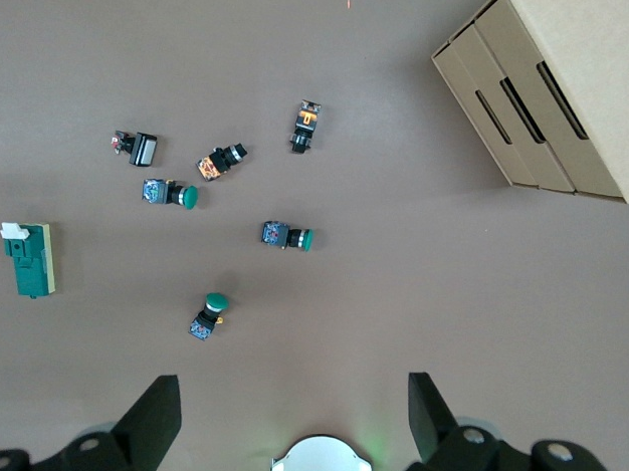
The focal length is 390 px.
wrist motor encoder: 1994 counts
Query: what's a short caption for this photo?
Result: small parts scattered on a grey surface
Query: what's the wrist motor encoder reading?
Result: it's reading 1994 counts.
Query: Based on this photo, what's the distance between pixel <434, 423> and the point near <29, 260>? Give it in millimeters. A rough figure will do. Leave out the unit.
Result: 716
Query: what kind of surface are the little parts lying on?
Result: they're on a plain, smooth grey surface.
Query: Pixel <272, 408> is how far from the camera? Give it in millimeters. A rough figure will do. Leave out the unit.
Result: 716
Query: distance between pixel <267, 229> and pixel <474, 415>? Give it in millimeters. A rough figure will do. Leave out the unit.
Result: 514
Query: The point near <29, 260> or pixel <531, 69>: which one is nearer the camera?
Result: pixel <531, 69>
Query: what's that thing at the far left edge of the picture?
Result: it's a blocky teal-green part with a white piece on top.
